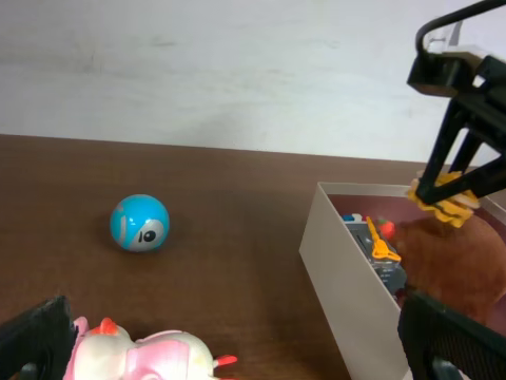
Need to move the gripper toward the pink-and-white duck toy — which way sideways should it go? left
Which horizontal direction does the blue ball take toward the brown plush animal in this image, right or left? right
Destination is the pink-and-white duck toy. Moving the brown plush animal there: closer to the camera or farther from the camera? closer
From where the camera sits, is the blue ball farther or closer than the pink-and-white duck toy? farther
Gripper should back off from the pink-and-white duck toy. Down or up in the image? up
